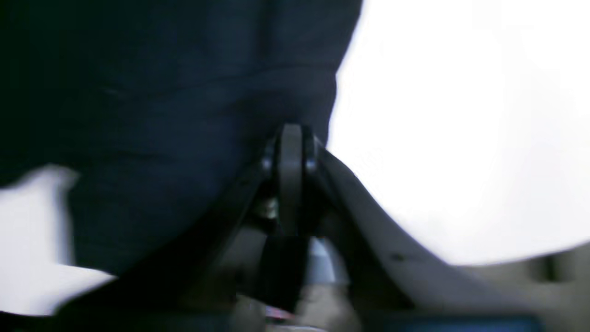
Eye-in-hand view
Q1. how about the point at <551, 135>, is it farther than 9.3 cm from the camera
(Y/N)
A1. Y

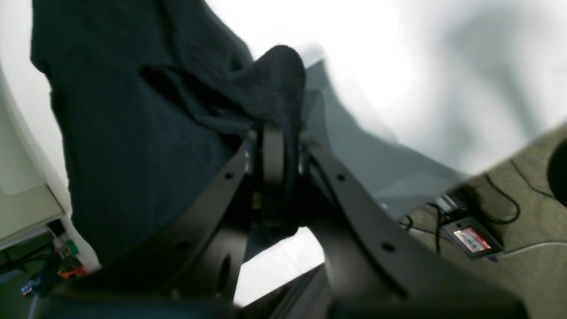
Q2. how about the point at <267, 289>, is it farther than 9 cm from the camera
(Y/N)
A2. Y

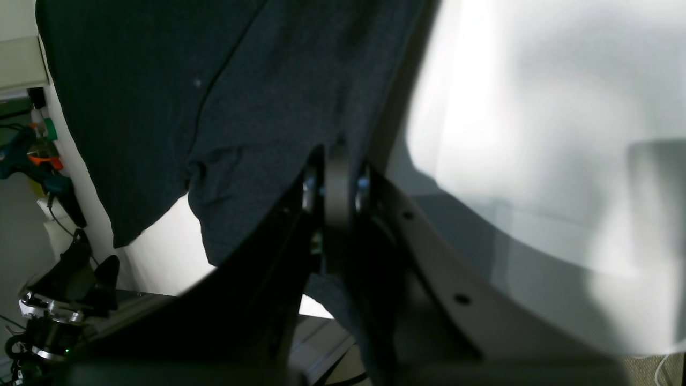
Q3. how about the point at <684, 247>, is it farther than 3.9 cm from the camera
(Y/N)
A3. Y

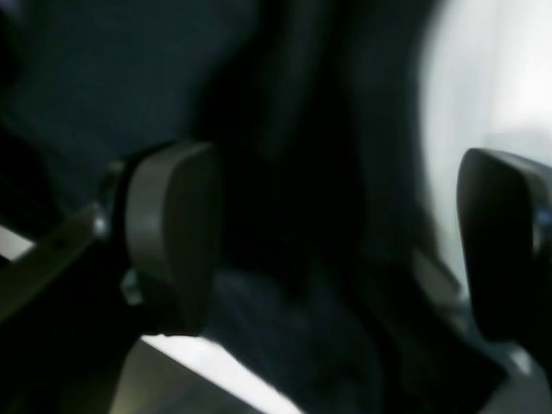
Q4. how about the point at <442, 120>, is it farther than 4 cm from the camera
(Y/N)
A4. Y

